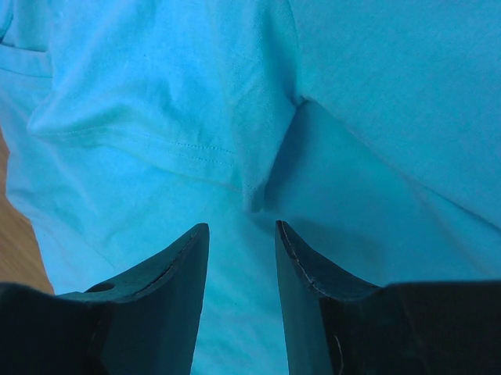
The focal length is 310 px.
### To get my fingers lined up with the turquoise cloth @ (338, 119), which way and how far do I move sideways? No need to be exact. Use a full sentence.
Seen from the wrist camera, the turquoise cloth @ (338, 119) is offset from the fingertips by 4 cm to the right.

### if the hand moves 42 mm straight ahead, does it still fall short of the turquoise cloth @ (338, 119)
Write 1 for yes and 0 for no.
0

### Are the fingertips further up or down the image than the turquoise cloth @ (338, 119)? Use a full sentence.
In the image, the fingertips appear further down.

